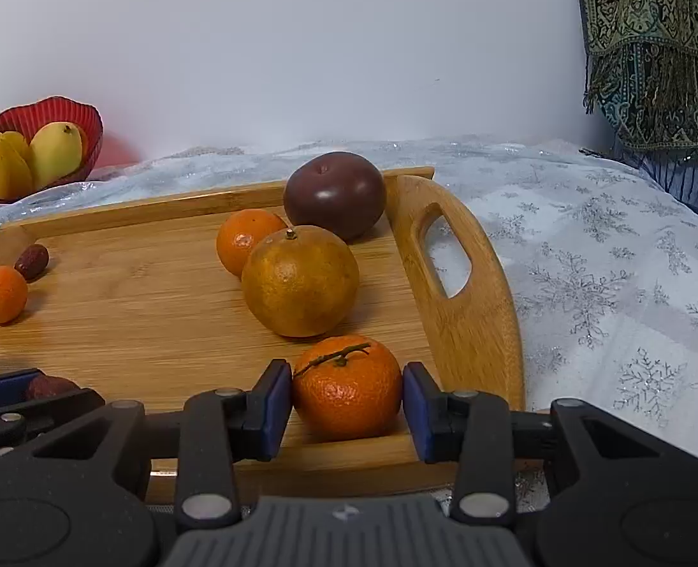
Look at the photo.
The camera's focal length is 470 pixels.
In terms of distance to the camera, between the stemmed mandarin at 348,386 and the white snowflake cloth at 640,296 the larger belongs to the white snowflake cloth.
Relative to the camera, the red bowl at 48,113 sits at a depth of 21.7 inches.
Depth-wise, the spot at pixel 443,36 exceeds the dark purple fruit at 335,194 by 12.2 inches.
